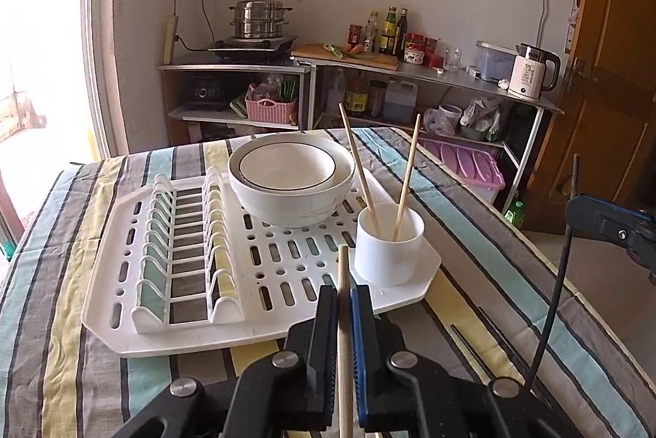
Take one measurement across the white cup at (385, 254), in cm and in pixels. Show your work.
True size ~ 9.2 cm
Edges: (380, 286), (394, 203)
Apparent size = sqrt((394 - 380)**2 + (286 - 203)**2) = 84 px
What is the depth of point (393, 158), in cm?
61.1
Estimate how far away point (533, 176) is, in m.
1.478
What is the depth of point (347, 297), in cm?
12.1
